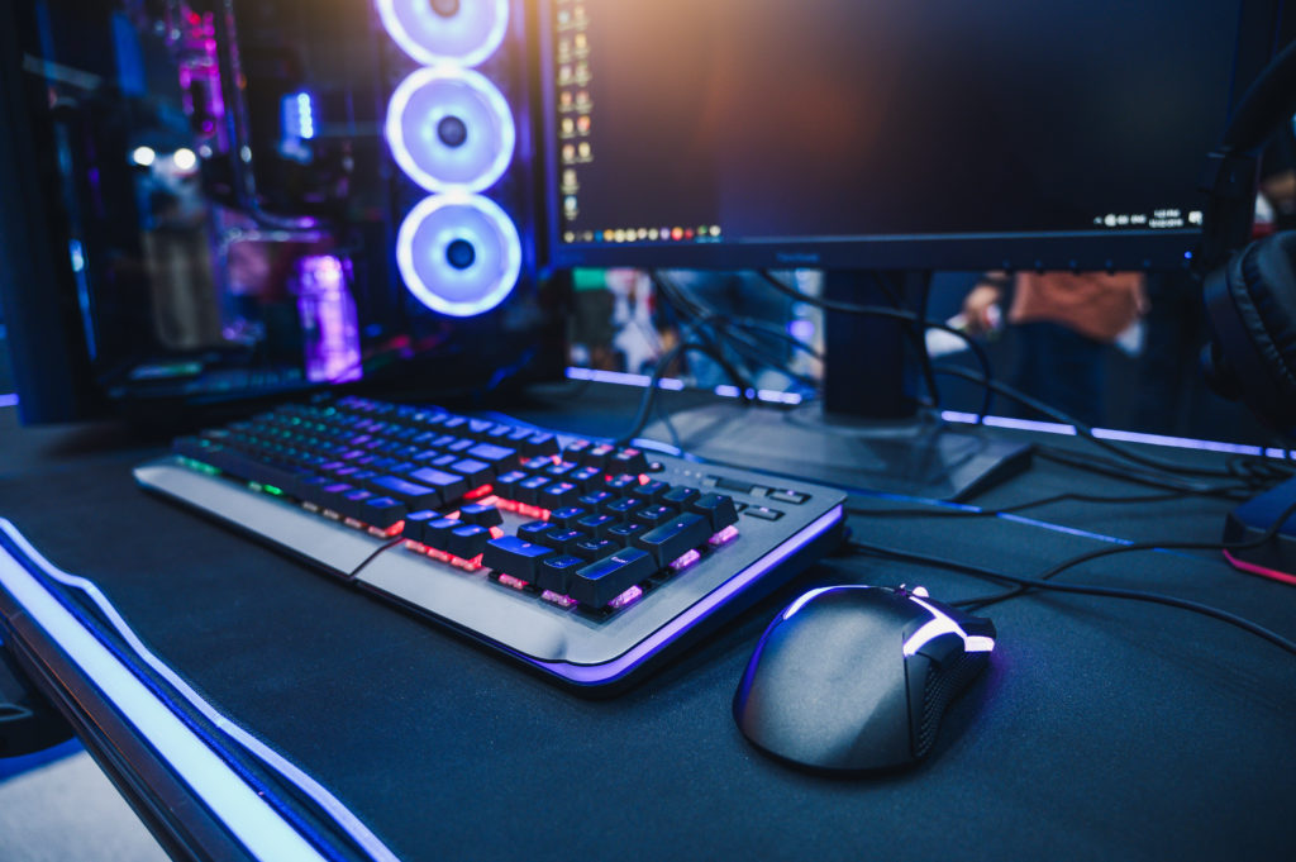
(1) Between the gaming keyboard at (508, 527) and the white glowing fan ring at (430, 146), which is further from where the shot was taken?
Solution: the white glowing fan ring
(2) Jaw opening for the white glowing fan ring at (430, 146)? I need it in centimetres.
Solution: 11.8 cm
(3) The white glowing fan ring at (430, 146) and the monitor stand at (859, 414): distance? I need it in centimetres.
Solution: 43.6 cm
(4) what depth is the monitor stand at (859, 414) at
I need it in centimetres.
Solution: 78.5 cm
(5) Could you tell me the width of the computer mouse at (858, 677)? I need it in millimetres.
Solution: 72 mm
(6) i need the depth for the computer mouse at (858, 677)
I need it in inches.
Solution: 15.4 in
